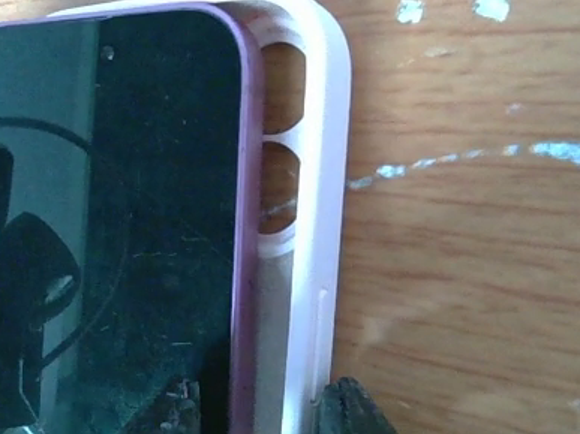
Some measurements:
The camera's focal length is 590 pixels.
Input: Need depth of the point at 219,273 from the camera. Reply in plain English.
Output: In this image, the depth of the point at 219,273 is roughly 9.2 centimeters.
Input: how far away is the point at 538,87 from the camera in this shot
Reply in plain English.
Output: As far as I can tell, the point at 538,87 is 8.5 centimeters from the camera.
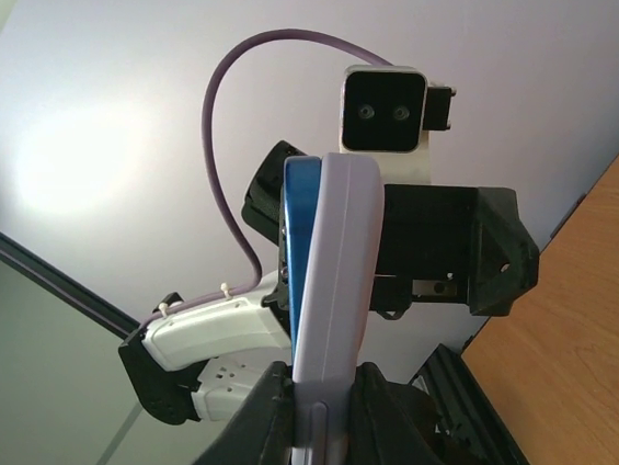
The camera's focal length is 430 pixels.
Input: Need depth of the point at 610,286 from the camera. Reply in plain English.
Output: In this image, the depth of the point at 610,286 is roughly 46.1 centimeters.
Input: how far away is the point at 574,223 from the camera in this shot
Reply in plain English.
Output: As far as I can tell, the point at 574,223 is 59.8 centimeters from the camera.
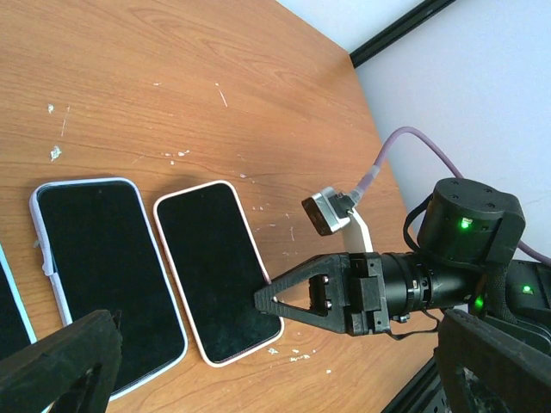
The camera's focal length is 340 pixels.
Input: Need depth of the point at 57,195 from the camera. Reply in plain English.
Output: In this image, the depth of the point at 57,195 is roughly 23.1 centimeters.
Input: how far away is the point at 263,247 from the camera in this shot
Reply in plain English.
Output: As far as I can tell, the point at 263,247 is 38.0 centimeters from the camera.
